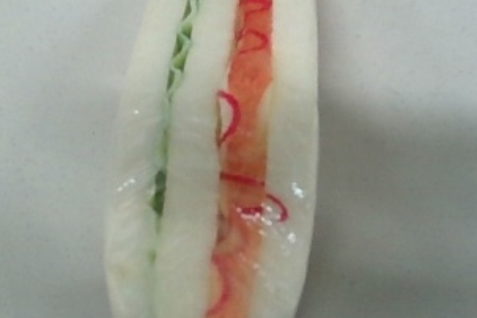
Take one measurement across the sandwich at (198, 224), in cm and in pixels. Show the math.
True size: about 4.4 cm
Opposite edges: (108, 215), (313, 236)
Apparent size = sqrt((313 - 108)^2 + (236 - 215)^2) = 206 px
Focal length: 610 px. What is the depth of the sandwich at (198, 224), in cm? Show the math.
Distance = focal length * true size / apparent size = 610 * 4.4 / 206 = 13.0 cm
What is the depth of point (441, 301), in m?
0.22
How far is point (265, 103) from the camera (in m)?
0.14
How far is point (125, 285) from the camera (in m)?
0.12
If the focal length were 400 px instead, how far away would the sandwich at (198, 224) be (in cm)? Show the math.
Distance = focal length * true size / apparent size = 400 * 4.4 / 206 = 8.5 cm
